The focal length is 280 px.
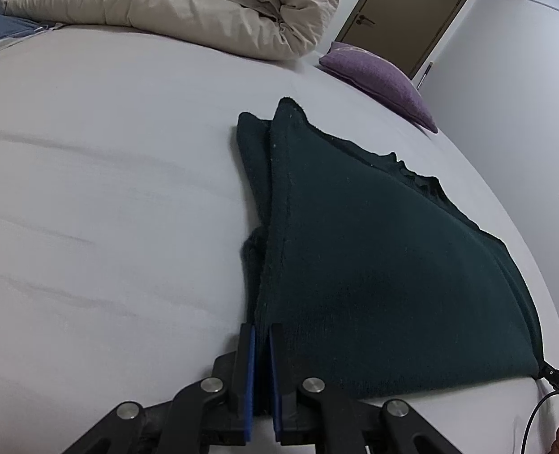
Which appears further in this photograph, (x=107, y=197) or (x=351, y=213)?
(x=351, y=213)

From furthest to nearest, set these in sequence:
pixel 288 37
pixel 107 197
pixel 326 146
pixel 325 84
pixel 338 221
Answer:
1. pixel 325 84
2. pixel 288 37
3. pixel 326 146
4. pixel 338 221
5. pixel 107 197

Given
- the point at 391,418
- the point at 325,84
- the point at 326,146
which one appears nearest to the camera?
the point at 391,418

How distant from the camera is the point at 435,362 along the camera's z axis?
150 mm

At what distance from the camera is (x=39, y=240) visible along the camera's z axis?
0.329ft

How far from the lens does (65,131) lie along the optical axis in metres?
0.155

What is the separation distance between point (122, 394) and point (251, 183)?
15.4 centimetres

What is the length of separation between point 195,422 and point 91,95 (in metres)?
0.280

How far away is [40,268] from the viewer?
0.303 feet

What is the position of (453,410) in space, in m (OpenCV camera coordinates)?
(0.138, 0.133, 0.144)

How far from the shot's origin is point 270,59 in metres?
0.492

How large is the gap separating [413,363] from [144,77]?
37.1cm

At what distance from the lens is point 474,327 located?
0.625 feet

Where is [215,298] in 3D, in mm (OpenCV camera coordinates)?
(-31, 35, 128)

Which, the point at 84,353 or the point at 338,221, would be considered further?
the point at 338,221

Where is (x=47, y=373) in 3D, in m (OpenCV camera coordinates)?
(-0.092, 0.055, 0.068)

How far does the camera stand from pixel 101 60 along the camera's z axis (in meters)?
0.261

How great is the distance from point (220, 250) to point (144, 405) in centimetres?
9.0

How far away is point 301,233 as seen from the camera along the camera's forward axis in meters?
0.162

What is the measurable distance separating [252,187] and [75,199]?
0.382 ft

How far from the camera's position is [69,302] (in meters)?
0.092

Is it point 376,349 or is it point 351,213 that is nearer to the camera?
point 376,349

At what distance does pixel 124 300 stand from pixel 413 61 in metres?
2.965
